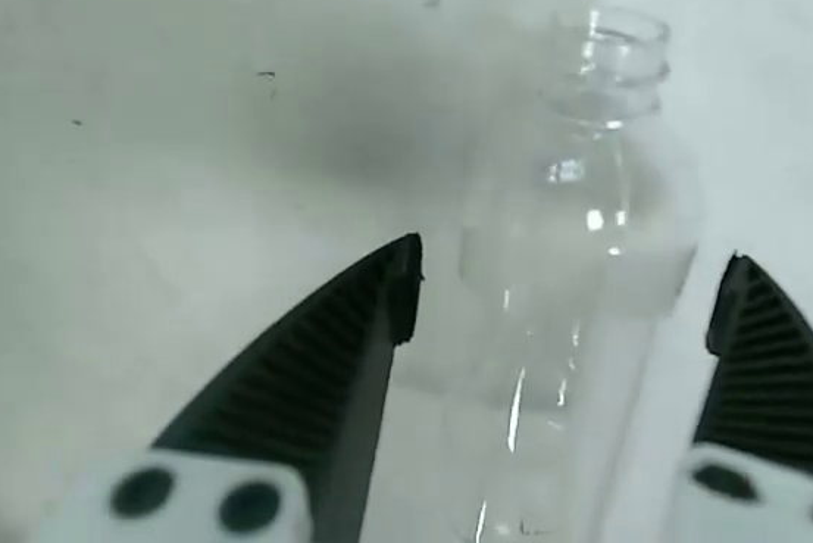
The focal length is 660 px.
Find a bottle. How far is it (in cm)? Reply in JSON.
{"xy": [582, 219], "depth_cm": 14.3}
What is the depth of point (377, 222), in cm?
14.8
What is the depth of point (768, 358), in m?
0.095
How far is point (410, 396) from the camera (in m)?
0.175
